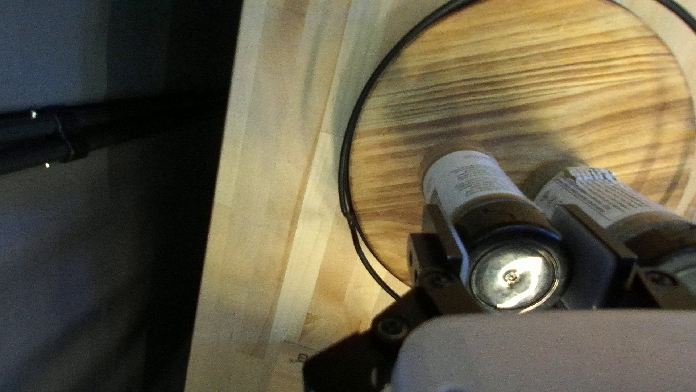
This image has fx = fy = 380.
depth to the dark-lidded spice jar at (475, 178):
0.182m.
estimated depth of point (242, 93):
0.285m.
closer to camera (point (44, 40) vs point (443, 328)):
Point (443, 328).
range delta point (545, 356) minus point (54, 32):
-0.248m.
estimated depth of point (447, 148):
0.236m.
